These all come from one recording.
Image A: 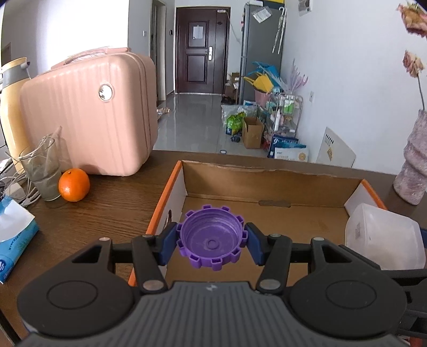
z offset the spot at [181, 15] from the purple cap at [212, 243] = 313.2 cm
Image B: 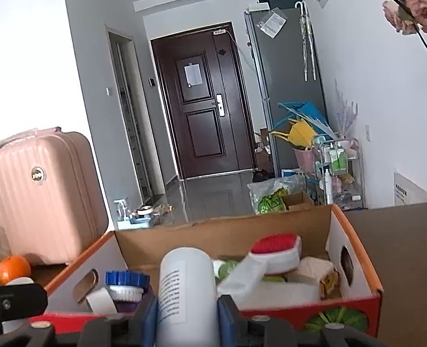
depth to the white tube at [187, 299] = 12.3 cm
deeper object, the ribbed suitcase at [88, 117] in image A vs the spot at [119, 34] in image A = The spot at [119, 34] in image A
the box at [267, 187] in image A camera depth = 32.1 cm
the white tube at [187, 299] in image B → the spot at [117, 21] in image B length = 422.9 cm
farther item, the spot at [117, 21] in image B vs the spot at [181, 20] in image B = The spot at [181, 20] in image B
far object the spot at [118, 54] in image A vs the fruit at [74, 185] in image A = The fruit at [74, 185] in image A
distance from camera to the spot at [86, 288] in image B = 39.9 cm
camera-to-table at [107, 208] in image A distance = 30.7 cm
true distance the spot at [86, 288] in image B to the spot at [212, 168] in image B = 462.9 cm
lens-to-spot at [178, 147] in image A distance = 221.0 cm
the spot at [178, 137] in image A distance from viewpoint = 245.6 cm
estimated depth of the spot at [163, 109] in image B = 491.2 cm
